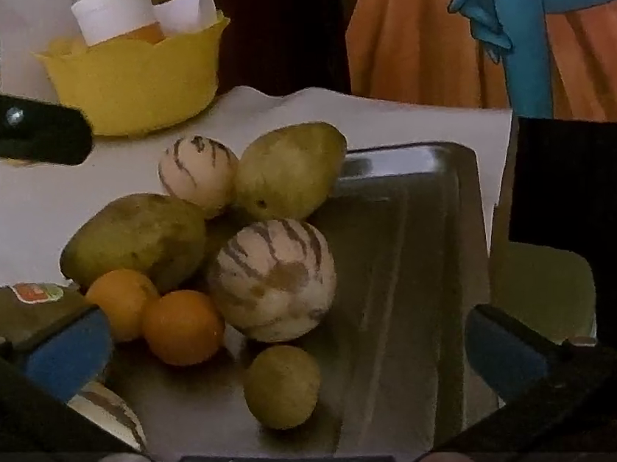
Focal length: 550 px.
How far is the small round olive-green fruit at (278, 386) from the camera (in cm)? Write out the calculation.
True size ≈ 2.5 cm
Edge pixels: (244, 380), (318, 394)
Size in the image = √((318 - 244)² + (394 - 380)²) = 75 px
Depth = focal length · true size / size in the image = 550 · 2.5 / 75 = 18.3 cm
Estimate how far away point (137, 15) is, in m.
0.518
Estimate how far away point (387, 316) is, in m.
0.230
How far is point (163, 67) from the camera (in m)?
0.497
